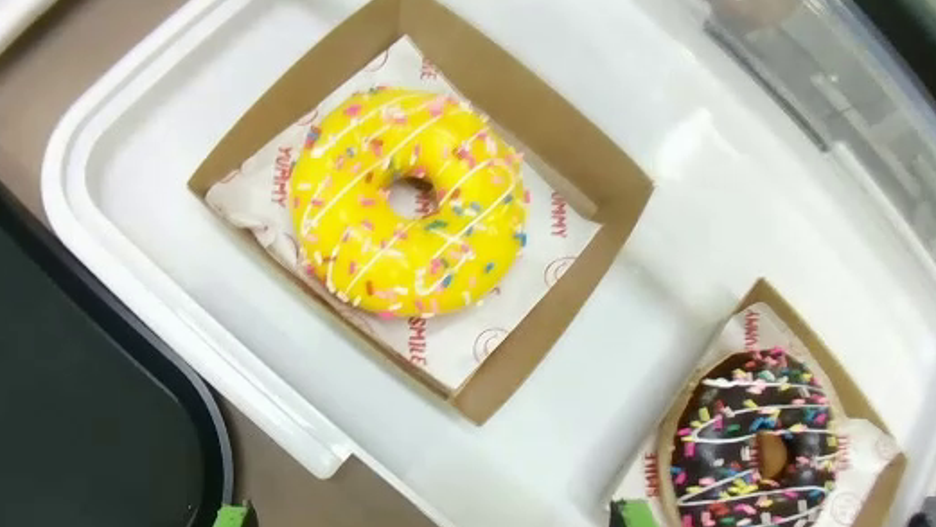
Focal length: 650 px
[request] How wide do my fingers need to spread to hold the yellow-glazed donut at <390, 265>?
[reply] about 8.7 cm
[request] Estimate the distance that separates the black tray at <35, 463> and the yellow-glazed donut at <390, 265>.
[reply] about 16.8 cm
